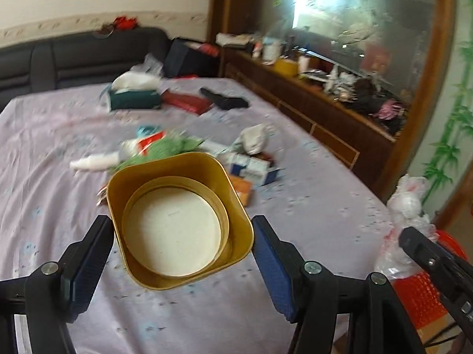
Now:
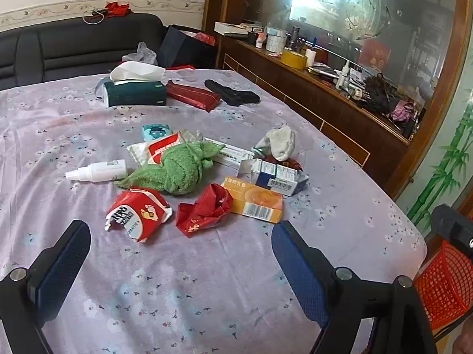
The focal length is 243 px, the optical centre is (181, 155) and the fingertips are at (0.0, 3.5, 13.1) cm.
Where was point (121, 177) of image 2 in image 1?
[114, 166]
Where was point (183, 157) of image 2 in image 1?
[163, 148]
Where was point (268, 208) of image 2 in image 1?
[235, 192]
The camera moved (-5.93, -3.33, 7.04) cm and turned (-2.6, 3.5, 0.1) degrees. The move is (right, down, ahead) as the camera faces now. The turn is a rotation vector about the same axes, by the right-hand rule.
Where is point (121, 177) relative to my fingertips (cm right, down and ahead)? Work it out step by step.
In image 1: (114, 166)
Lens distortion: small
Without the rotation = (114, 166) rotated by (2.6, -3.5, -0.1) degrees = (98, 155)
Parallax in x = 98 - 121 = -23 px
Pixels from centre = 98 - 181 = -83 px
Depth = (focal length * move right - pixels from centre * move ahead) / parallax = (243 * (-5.93) - (-83) * 7.04) / (-23) = (-1440.99 - (-584.32)) / (-23) = -856.67 / (-23) = 37.2 cm
Right of the camera: about -9.4 cm
Down from the camera: about 3.4 cm
Offset = (right, down, depth) - fingertips = (-9.4, 3.4, 37.2) - (0.0, 3.5, 13.1) = (-9.4, -0.1, 24.1) cm
Between the fingers? no
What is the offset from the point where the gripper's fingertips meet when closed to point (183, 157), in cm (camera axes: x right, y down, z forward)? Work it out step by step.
In image 1: (163, 148)
Lens distortion: small
Without the rotation = (163, 148) rotated by (2.6, -3.5, -0.1) degrees = (148, 137)
Parallax in x = 148 - 183 = -35 px
Pixels from centre = 148 - 181 = -33 px
Depth = (focal length * move right - pixels from centre * move ahead) / parallax = (243 * (-5.93) - (-33) * 7.04) / (-35) = (-1440.99 - (-232.32)) / (-35) = -1208.67 / (-35) = 34.5 cm
Right of the camera = (x - centre x) * depth / focal length = (183 - 181) * 34.5 / 243 = 0.3 cm
Down from the camera = (y - centre y) * depth / focal length = (157 - 155) * 34.5 / 243 = 0.3 cm
Offset = (right, down, depth) - fingertips = (0.3, 0.3, 34.5) - (0.0, 3.5, 13.1) = (0.3, -3.2, 21.4) cm
Between the fingers? no
